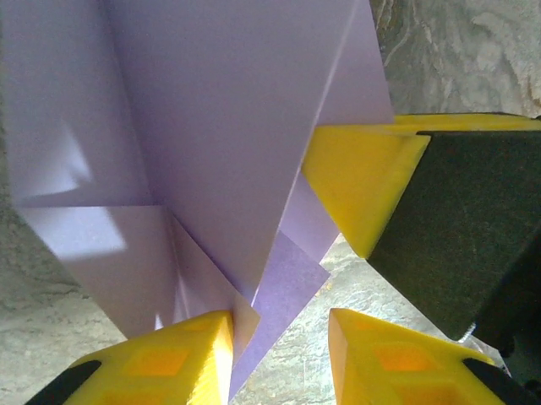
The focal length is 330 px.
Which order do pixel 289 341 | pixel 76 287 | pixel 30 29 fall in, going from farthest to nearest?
pixel 289 341, pixel 76 287, pixel 30 29

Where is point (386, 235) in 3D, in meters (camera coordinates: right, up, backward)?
(0.029, -0.008, -0.085)

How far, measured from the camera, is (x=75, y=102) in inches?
3.19

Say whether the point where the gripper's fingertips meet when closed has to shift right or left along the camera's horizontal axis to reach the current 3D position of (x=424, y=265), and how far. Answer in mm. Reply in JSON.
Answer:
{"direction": "right", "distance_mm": 36}

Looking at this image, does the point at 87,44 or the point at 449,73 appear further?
the point at 449,73

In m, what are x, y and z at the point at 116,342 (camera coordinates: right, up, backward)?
(-0.051, -0.045, -0.106)

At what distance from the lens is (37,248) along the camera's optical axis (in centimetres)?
8.6

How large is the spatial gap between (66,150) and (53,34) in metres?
0.027

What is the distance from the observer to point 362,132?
3.38 inches

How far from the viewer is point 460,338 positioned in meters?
0.086

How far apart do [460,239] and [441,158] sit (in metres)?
0.020

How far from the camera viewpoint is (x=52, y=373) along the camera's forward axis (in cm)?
9.8

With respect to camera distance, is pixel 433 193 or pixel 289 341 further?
pixel 289 341

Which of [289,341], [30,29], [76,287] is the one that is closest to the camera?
[30,29]

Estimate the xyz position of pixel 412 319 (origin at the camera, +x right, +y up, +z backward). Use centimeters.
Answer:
(8.9, -7.6, -21.4)

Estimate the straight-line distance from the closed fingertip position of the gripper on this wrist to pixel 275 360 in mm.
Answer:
70

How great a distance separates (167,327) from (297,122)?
5.6 cm

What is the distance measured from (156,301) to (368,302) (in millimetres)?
119

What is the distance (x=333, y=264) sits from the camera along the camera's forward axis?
0.155m

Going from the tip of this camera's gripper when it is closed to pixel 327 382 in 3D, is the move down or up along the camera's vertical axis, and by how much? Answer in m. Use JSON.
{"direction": "down", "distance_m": 0.064}

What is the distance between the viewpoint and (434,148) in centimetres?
7.4

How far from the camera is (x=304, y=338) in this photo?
0.159 meters

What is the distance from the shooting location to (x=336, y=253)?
6.04 inches

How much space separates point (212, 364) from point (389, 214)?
54mm

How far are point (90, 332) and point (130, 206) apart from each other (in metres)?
0.043

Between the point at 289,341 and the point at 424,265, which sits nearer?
the point at 424,265

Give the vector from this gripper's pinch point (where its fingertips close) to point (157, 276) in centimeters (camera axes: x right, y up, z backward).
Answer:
(-3.8, 1.2, -1.0)
